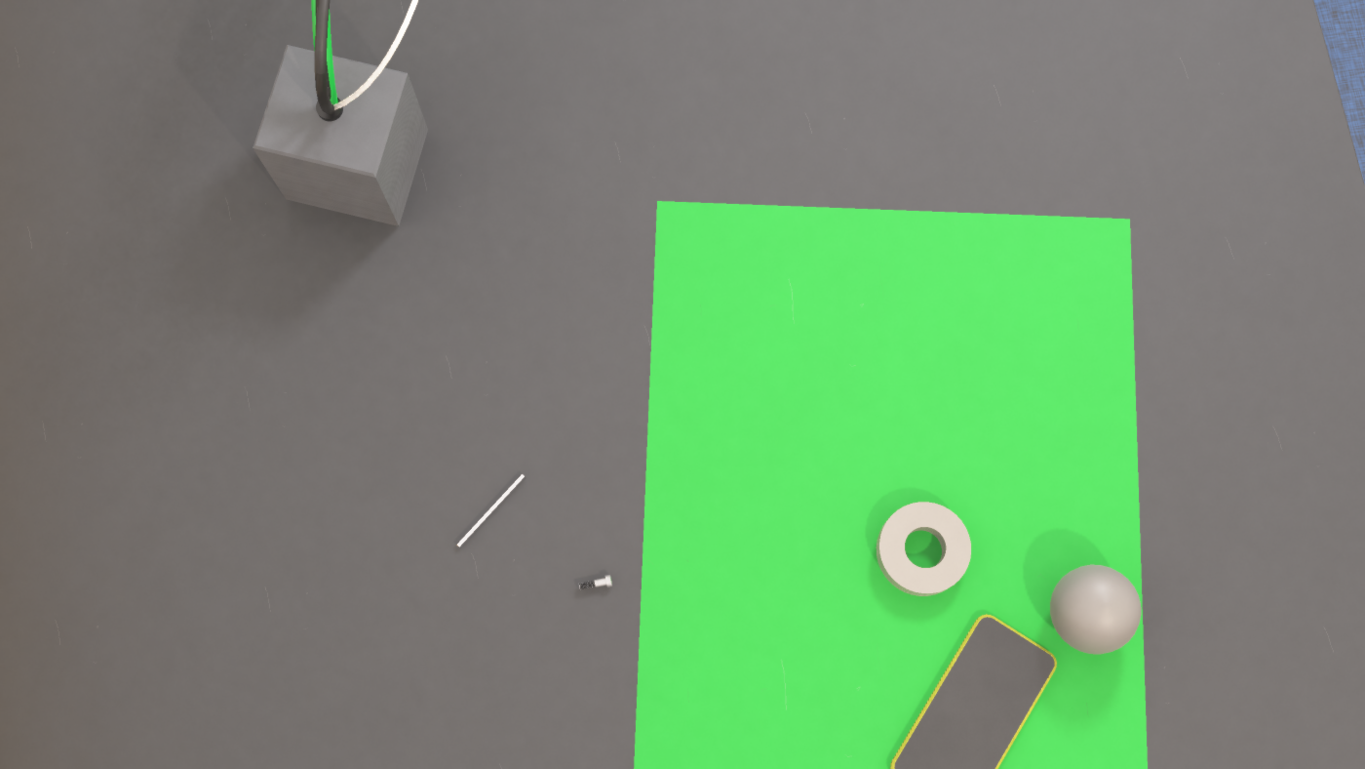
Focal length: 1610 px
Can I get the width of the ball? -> 6 centimeters.
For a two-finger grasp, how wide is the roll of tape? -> 7 centimeters.
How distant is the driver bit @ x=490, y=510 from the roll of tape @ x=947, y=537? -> 35 centimeters.
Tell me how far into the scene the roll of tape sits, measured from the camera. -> 124 centimeters.
